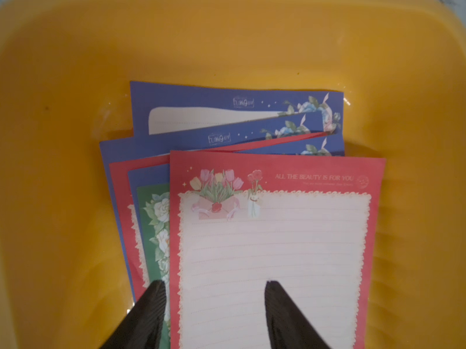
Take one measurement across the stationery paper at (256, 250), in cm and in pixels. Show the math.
True span ≈ 16.9 cm
Edge pixels: (170, 249), (372, 252)
Apparent span = √((372 - 170)² + (252 - 249)²) = 202 px
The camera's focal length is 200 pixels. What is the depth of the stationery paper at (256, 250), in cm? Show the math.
Depth = focal length × true span / apparent span = 200 × 16.9 / 202 = 16.7 cm
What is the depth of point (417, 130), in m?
0.132
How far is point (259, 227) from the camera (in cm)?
15.2
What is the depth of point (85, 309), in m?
0.125
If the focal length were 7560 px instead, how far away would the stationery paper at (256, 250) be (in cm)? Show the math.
Depth = focal length × true span / apparent span = 7560 × 16.9 / 202 = 632.5 cm
